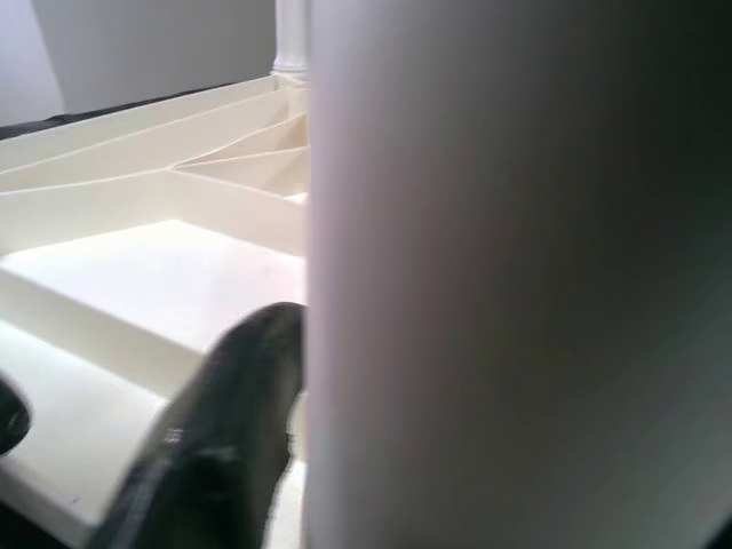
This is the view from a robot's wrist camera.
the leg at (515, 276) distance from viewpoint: 5.6 centimetres
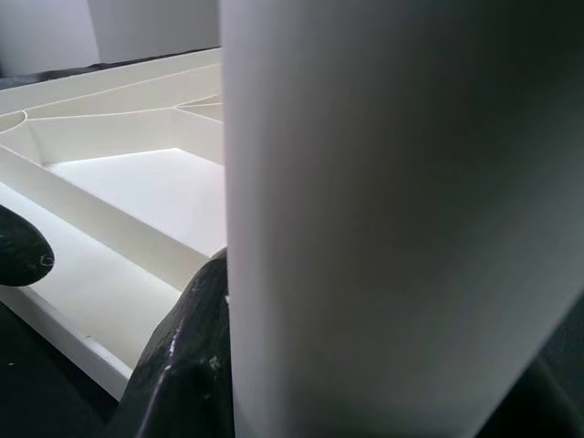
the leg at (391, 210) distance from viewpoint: 4.6 centimetres
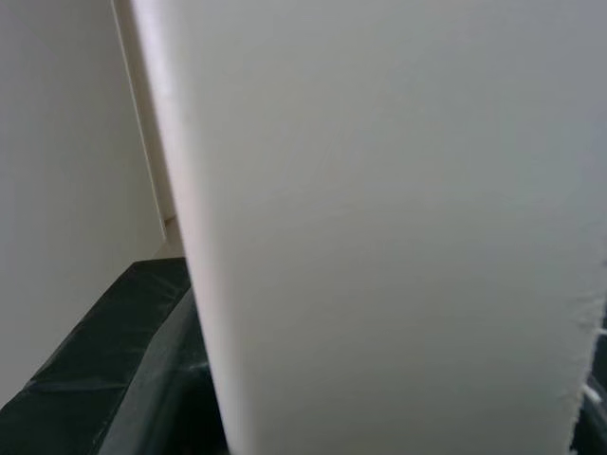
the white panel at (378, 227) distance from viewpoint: 4.3 centimetres
